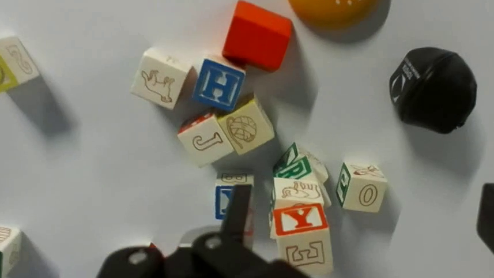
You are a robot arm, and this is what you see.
The width across the blue-marked block located at (220, 80) works out to 1 inch.
